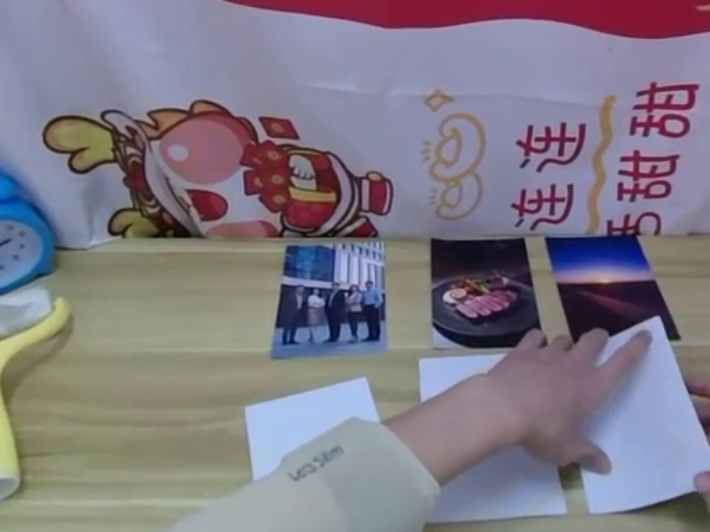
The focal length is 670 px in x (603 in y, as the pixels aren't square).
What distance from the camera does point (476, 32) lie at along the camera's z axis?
53.5cm

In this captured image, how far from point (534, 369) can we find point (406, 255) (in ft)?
0.81

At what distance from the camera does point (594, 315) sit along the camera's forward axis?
61.8 centimetres

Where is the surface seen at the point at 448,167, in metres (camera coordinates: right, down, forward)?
(0.092, -0.107, 0.644)

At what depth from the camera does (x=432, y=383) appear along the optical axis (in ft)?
1.97

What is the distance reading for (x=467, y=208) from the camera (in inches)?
27.15

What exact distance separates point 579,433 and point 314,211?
378mm

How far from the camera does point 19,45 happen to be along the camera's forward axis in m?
0.59

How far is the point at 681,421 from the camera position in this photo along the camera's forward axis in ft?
1.61

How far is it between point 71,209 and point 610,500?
58.1 centimetres

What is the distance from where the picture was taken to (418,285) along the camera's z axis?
2.212 feet

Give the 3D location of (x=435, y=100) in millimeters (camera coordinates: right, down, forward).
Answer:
(72, -165, 584)

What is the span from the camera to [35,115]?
2.112 ft

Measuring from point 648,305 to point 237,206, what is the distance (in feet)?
1.42

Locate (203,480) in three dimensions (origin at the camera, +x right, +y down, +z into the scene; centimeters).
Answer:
(-11.0, 17.7, 55.6)

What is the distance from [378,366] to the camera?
2.009ft

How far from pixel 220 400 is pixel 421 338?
181mm
